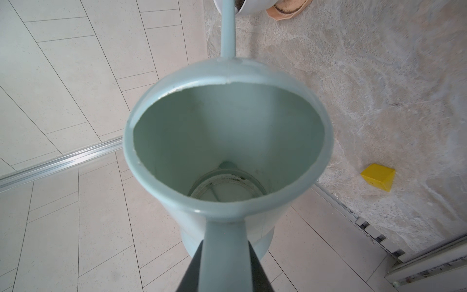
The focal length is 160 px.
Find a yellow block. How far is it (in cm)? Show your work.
Location: (378, 176)
Endpoints: (374, 186), (380, 165)
Span in the image = √((380 − 374)² + (186 − 165)²) = 22 px
True span ≈ 3.4 cm
Depth = focal length × true span / span in the image = 160 × 3.4 / 22 = 24.7 cm
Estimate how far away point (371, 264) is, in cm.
33.0
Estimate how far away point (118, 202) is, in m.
0.451
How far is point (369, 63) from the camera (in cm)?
22.9
